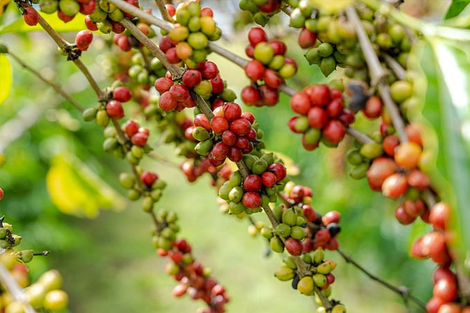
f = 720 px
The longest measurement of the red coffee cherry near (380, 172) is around 1.6 centimetres.
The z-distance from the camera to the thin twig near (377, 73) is 32.9 centimetres.
